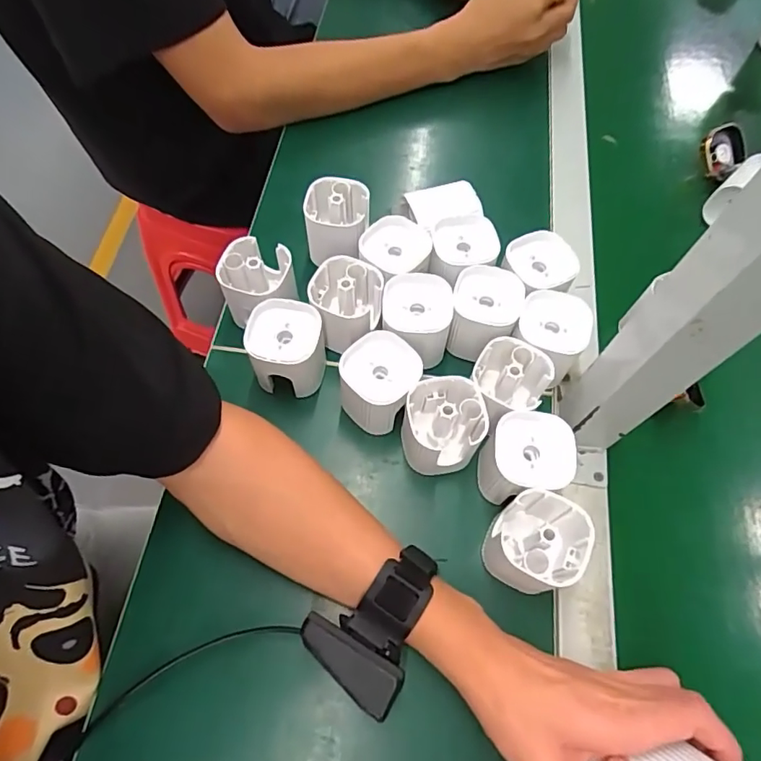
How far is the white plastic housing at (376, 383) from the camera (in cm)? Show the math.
Edges: (401, 338), (354, 423)
Physical span ≈ 7.5 cm
Span in the image = √((401 - 354)² + (423 - 338)²) = 97 px
Focal length ≈ 520 px
Distance = focal length · physical span / span in the image = 520 · 7.5 / 97 = 40.2 cm
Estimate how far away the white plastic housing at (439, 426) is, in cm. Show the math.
Edges: (443, 376), (443, 474)
Physical span ≈ 7.4 cm
Span in the image = 474 - 376 = 98 px
Distance = focal length · physical span / span in the image = 520 · 7.4 / 98 = 39.3 cm
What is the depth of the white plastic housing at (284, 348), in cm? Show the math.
Edges: (297, 300), (297, 397)
Physical span ≈ 7.7 cm
Span in the image = 397 - 300 = 97 px
Distance = focal length · physical span / span in the image = 520 · 7.7 / 97 = 41.3 cm
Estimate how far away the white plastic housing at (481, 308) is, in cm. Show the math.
Edges: (473, 266), (473, 362)
Physical span ≈ 7.9 cm
Span in the image = 362 - 266 = 96 px
Distance = focal length · physical span / span in the image = 520 · 7.9 / 96 = 42.8 cm
